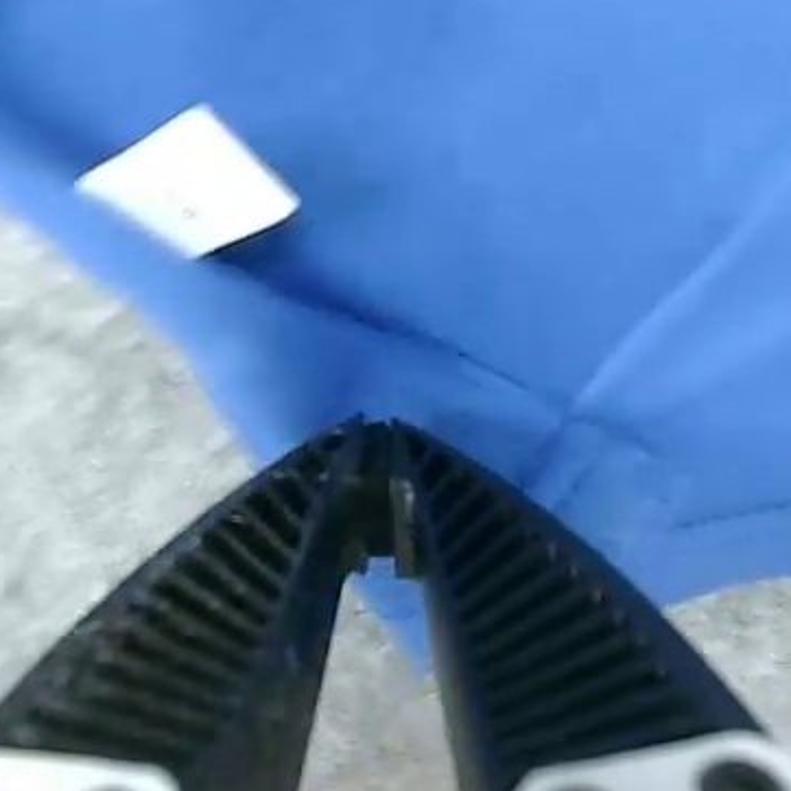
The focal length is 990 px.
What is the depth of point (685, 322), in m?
0.139
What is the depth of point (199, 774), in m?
0.080
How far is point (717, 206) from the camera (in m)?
0.130
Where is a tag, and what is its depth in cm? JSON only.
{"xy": [189, 184], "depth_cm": 13.2}
